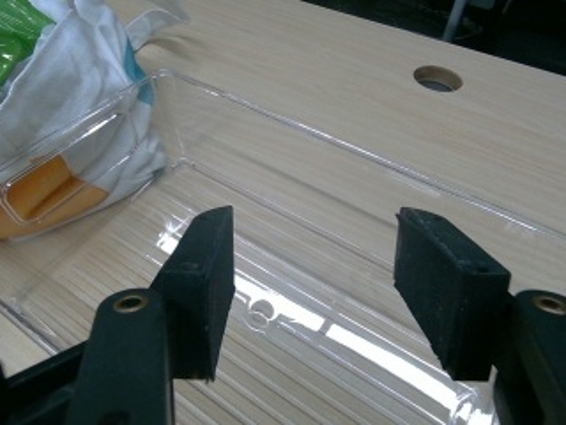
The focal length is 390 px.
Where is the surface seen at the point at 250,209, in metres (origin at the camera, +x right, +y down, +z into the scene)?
(-0.023, -0.002, 0.271)

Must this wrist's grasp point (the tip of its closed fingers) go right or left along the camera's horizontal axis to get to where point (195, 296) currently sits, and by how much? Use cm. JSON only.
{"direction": "left", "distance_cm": 2.5}

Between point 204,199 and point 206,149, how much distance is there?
0.176 feet

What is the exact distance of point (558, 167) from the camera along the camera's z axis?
31.1cm

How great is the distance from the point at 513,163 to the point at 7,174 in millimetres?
349

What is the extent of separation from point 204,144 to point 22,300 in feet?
0.546

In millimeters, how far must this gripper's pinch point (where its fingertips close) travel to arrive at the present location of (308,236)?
146

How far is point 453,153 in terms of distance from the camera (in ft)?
1.038

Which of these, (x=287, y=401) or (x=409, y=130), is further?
(x=409, y=130)

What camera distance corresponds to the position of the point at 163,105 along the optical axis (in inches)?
13.65

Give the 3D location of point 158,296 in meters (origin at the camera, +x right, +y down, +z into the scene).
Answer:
(-0.023, 0.015, 0.070)

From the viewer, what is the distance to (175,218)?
264 millimetres

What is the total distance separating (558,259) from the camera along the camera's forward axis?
25.3cm

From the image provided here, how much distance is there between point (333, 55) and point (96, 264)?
1.036 ft

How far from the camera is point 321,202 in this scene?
27.8 cm

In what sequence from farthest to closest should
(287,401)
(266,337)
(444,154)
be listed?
(444,154) > (266,337) > (287,401)

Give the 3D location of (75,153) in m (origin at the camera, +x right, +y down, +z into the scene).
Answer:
(-0.125, -0.036, 0.229)

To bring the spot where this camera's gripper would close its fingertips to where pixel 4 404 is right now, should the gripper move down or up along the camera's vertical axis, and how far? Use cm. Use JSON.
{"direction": "down", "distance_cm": 2.1}

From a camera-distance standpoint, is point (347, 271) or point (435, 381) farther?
point (347, 271)

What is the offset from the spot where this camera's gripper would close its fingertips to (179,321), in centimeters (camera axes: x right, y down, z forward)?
(-2.9, 1.2, -3.9)

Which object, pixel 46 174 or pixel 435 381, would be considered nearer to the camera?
pixel 435 381

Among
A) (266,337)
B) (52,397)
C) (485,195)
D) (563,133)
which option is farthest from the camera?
(563,133)

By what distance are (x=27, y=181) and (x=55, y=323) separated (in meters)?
0.081

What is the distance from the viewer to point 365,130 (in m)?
0.332

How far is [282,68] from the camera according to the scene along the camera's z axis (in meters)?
0.391

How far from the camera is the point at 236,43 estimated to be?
0.422 meters

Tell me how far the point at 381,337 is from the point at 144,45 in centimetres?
38.0
